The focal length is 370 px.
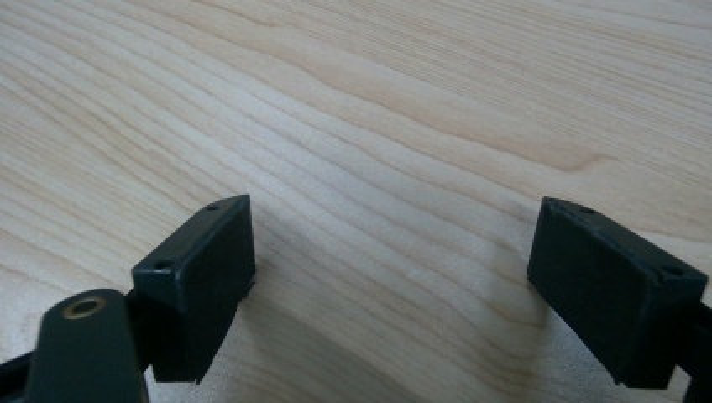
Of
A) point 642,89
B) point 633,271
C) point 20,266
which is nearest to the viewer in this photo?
point 633,271

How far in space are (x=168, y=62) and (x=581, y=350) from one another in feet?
0.562

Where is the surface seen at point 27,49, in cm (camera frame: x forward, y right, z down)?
(14.9, -13.5, -6.3)

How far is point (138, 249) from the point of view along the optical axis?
4.29 inches

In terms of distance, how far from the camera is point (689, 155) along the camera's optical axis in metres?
0.122

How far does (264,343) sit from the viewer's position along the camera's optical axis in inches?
3.80

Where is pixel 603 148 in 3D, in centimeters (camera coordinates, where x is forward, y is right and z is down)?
(12.4, 8.5, -1.8)

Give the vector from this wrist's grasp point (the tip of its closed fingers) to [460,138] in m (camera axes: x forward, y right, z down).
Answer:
(0.014, 0.028, -0.030)

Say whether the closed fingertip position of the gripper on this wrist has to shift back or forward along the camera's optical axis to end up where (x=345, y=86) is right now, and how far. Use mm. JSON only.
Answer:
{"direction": "forward", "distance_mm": 25}

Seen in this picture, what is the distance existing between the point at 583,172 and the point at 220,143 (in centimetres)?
12.2

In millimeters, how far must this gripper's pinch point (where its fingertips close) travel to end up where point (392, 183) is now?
16

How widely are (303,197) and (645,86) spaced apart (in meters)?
0.134

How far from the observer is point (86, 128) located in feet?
0.427

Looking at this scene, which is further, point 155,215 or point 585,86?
point 585,86

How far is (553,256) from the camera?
84 millimetres

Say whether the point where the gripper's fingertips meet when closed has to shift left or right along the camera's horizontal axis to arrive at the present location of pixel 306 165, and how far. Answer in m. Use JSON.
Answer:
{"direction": "left", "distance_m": 0.025}

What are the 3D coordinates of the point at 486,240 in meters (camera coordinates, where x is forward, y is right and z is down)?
(0.109, 0.039, 0.011)

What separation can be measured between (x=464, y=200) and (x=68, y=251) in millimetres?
122

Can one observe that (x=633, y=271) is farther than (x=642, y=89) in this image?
No

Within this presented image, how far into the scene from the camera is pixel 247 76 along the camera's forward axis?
0.461 ft

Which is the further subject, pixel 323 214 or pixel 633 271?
pixel 323 214

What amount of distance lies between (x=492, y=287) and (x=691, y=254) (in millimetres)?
60

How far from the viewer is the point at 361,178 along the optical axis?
0.390ft

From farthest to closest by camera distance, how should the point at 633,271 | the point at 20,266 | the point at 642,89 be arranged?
1. the point at 642,89
2. the point at 20,266
3. the point at 633,271

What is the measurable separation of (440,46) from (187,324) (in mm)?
135

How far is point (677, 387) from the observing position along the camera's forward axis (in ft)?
0.266

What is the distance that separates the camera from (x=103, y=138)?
128 mm
